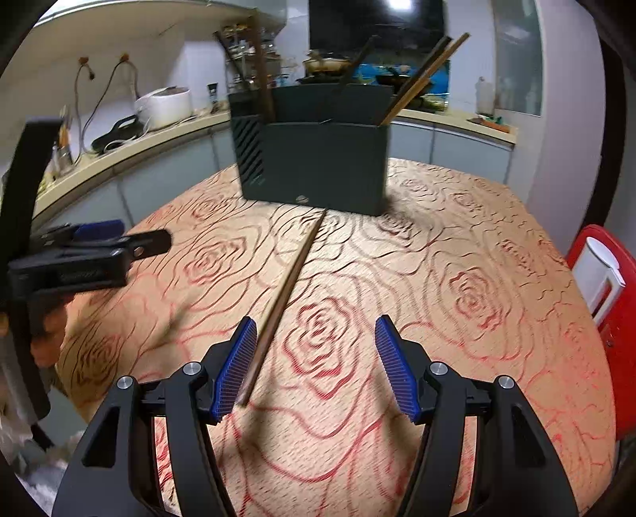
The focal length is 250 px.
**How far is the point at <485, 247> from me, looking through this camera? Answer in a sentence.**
The camera is separated from the point at <485, 247> by 24.5 centimeters.

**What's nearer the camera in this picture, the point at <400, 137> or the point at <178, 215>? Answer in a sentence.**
Comparing the point at <400, 137> with the point at <178, 215>, the nearer to the camera is the point at <178, 215>.

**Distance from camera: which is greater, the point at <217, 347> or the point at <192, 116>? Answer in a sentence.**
Comparing the point at <192, 116> and the point at <217, 347>, the more distant object is the point at <192, 116>.

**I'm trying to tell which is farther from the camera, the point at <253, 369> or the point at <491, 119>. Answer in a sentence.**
Of the point at <253, 369> and the point at <491, 119>, the more distant from the viewpoint is the point at <491, 119>.

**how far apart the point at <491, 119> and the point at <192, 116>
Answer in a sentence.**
Taking depth into account, the point at <491, 119> and the point at <192, 116> are 166.5 centimeters apart.

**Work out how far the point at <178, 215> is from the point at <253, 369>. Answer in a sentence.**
The distance of the point at <178, 215> from the point at <253, 369> is about 28.9 centimeters.

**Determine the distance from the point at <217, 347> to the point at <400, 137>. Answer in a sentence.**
The distance separating the point at <217, 347> and the point at <400, 137> is roughly 112.2 centimeters.

